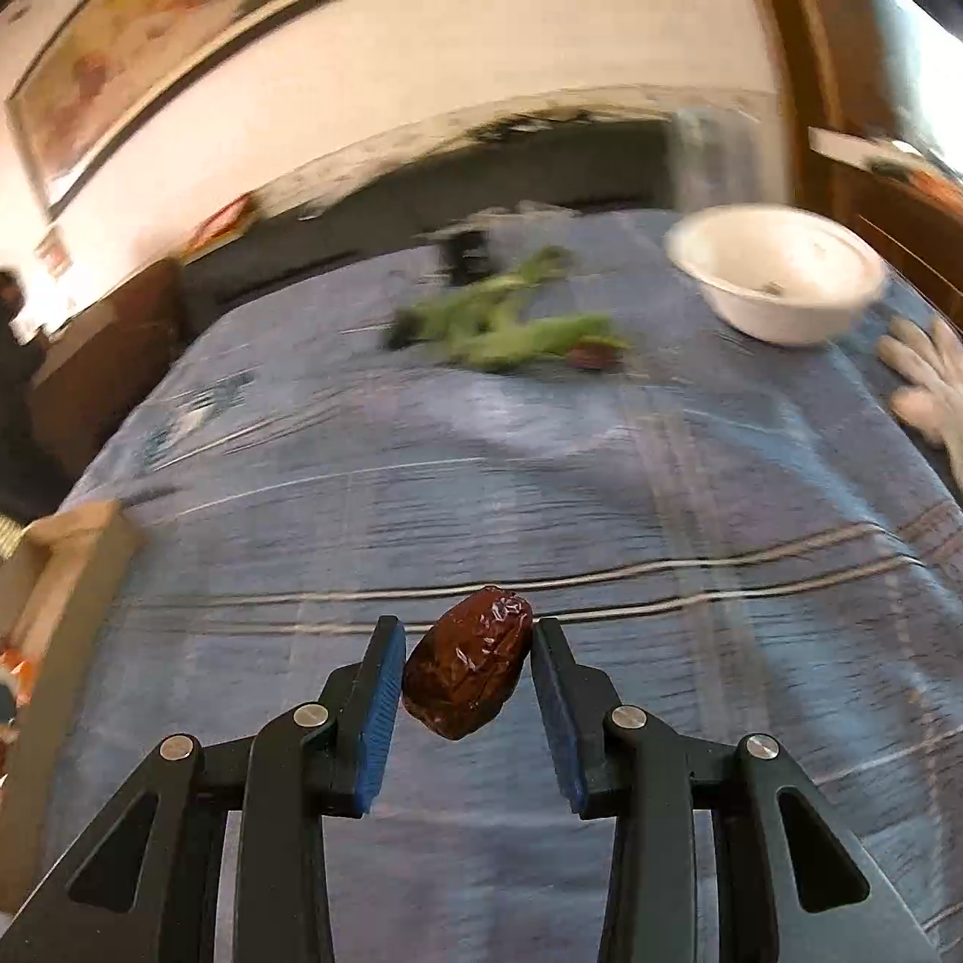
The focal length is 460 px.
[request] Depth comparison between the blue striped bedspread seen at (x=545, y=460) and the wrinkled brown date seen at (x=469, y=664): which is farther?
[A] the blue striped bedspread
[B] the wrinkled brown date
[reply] A
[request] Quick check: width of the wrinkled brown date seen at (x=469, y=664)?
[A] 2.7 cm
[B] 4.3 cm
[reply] A
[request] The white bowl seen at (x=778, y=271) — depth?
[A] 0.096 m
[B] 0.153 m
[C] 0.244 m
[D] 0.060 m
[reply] C
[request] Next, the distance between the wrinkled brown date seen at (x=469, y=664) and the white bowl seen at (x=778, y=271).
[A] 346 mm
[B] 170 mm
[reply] A
